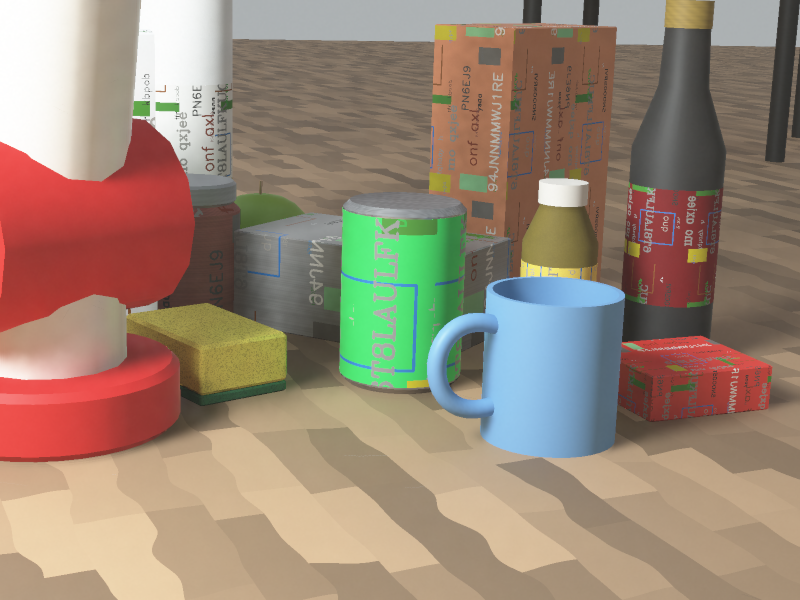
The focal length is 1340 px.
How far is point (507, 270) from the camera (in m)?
0.929
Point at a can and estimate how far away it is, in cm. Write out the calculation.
Pixel: (399, 287)
Edge pixels: (400, 393), (405, 192)
Span in the image = √((405 - 400)² + (393 - 192)²) = 201 px
Real span ≈ 12.2 cm
Depth = focal length × real span / span in the image = 1340 × 12.2 / 201 = 81.3 cm
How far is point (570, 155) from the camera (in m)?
1.016
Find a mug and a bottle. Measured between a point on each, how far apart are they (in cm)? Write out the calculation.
Mug: at (541, 366), depth ≈ 68.0 cm
Bottle: at (675, 189), depth ≈ 83.7 cm
Difference in the image plane ≈ 14.4 cm
Depth difference = 83.7 - 68.0 = 15.7 cm
Distance = √(difference in the image plane² + depth difference²) = √(14.4² + 15.7²) = 21.3 cm
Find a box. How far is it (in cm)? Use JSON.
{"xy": [520, 120], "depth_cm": 94.8}
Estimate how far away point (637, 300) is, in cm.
86.4
